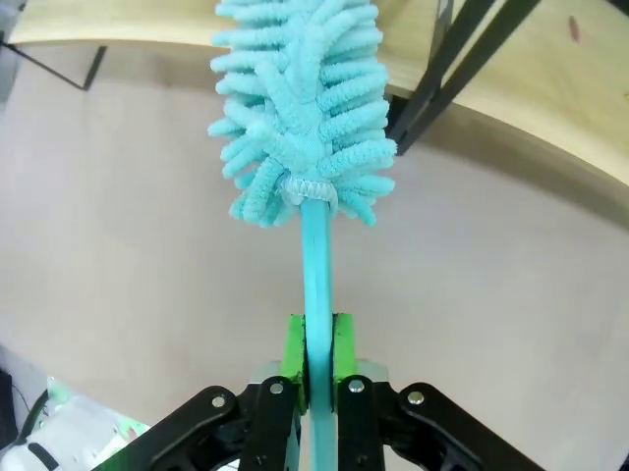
1. What's the depth of the teal duster at [300, 109] in this frame?
[A] 2.7 inches
[B] 4.2 inches
B
2. What's the depth of the point at [230, 323] in this frame?
[A] 15.1 inches
[B] 26.8 inches
A
3. What's the depth of the point at [545, 364] in this frame?
[A] 21.0 inches
[B] 30.4 inches
[C] 14.5 inches
C
